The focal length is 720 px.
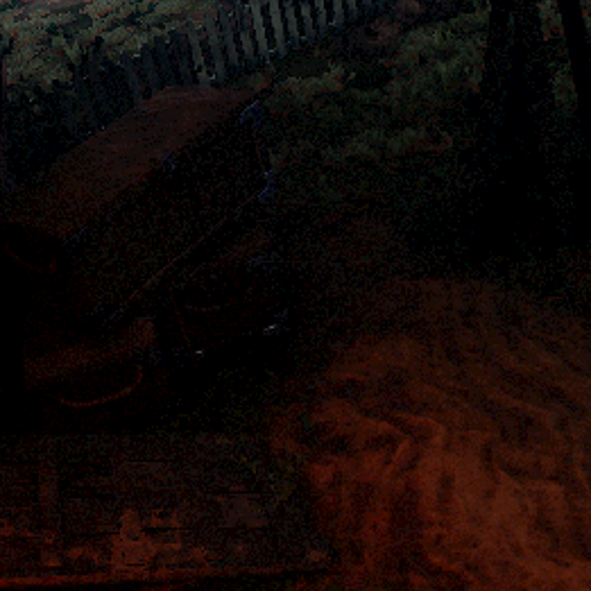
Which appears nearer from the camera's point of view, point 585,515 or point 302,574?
point 302,574

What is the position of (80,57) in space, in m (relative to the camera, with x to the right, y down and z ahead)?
(-3.95, -4.27, 12.79)

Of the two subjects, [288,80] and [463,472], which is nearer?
[463,472]

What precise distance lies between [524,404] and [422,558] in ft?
4.24

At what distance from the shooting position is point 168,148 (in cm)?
510

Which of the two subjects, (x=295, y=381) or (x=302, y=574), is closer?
(x=302, y=574)

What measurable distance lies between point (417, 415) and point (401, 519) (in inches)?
27.3

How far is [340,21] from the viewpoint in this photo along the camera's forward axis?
1131 cm

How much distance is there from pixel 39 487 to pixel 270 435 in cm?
152

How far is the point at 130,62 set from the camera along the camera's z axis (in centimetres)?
980

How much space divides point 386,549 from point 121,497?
1493 millimetres

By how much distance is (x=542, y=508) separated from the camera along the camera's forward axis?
4.29 metres

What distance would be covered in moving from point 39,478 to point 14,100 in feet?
33.6

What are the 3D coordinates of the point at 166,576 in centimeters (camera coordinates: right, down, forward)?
(-69, 148, 367)

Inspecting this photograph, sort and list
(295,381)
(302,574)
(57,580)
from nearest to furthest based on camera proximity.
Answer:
(57,580)
(302,574)
(295,381)

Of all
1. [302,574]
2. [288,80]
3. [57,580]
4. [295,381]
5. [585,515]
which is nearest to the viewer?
[57,580]

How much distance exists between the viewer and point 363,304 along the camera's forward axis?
19.6ft

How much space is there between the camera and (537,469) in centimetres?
445

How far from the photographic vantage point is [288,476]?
4442 millimetres

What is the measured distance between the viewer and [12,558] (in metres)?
3.45

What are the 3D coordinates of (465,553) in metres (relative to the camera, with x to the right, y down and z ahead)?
(0.86, 1.39, 4.06)

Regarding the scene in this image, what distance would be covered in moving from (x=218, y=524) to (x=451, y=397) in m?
1.69

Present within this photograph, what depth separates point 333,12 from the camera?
11.2 meters
